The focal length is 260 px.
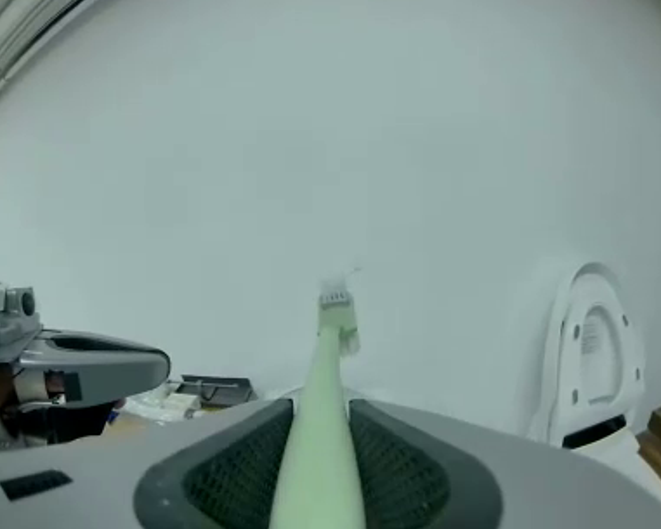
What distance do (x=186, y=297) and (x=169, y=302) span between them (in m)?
0.079

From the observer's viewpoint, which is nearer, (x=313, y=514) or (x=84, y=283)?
(x=313, y=514)

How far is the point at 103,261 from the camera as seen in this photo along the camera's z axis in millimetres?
818

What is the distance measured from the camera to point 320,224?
76.1cm

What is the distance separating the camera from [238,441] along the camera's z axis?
0.066 metres

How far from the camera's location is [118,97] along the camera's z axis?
0.767 m

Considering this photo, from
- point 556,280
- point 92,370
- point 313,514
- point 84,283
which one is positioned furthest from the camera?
point 84,283

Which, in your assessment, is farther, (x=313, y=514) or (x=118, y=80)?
(x=118, y=80)

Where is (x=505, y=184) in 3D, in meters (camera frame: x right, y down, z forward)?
(0.530, -0.244, 0.701)

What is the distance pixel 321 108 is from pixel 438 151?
0.368 meters

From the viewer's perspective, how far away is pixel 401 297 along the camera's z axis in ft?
2.499

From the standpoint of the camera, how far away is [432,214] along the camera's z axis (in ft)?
2.400

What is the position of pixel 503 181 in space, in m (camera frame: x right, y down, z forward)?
(0.525, -0.254, 0.700)

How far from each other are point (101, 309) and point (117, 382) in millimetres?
1058

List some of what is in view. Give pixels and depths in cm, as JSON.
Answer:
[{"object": "handle", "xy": [313, 489], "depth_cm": 6.7}]

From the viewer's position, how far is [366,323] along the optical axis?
0.777m

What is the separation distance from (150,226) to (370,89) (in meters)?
0.851

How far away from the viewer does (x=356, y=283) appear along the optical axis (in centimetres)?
76.9
